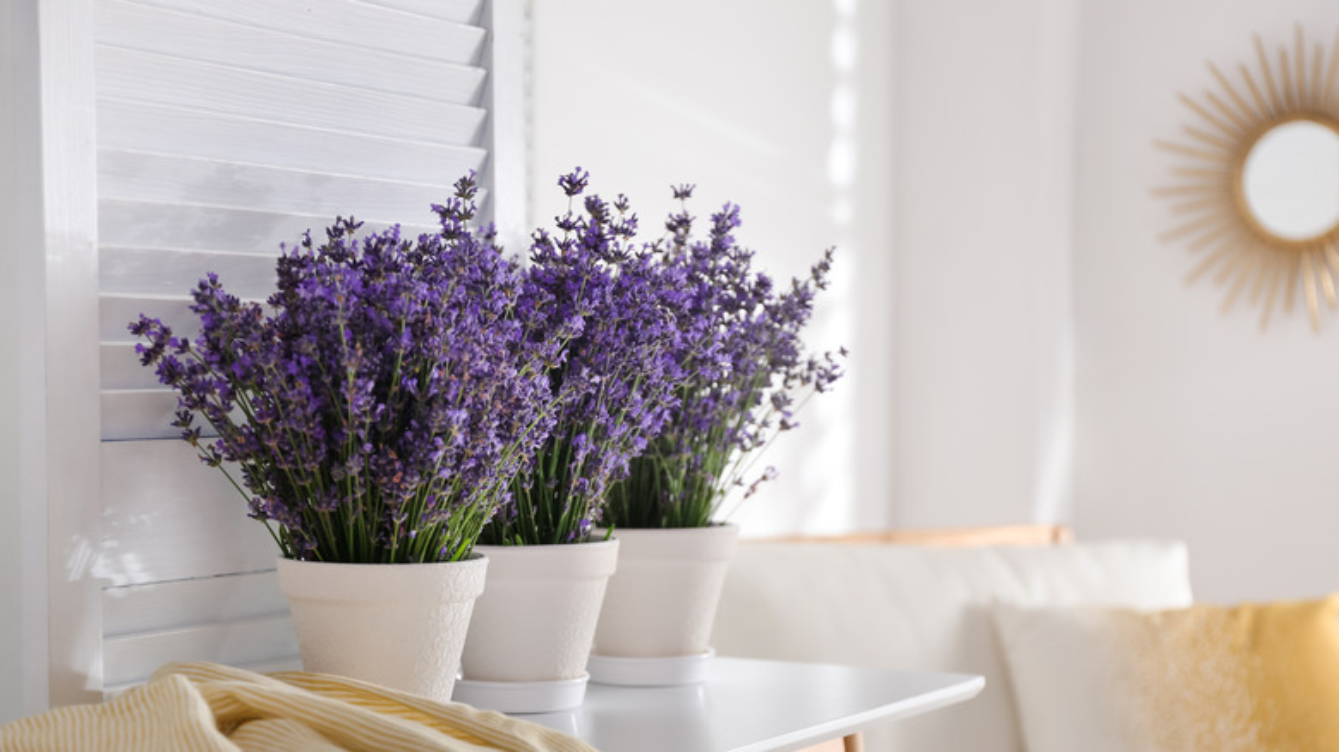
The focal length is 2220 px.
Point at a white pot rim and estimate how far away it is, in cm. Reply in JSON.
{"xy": [381, 579], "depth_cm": 138.4}
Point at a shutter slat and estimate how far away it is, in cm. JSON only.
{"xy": [280, 98], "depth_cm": 155.2}
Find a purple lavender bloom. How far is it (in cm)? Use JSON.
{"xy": [371, 388], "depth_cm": 137.8}
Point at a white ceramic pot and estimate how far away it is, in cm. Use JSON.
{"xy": [383, 620], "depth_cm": 139.6}
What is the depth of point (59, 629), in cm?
139.2
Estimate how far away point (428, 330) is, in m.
1.39
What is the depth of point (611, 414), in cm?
155.9
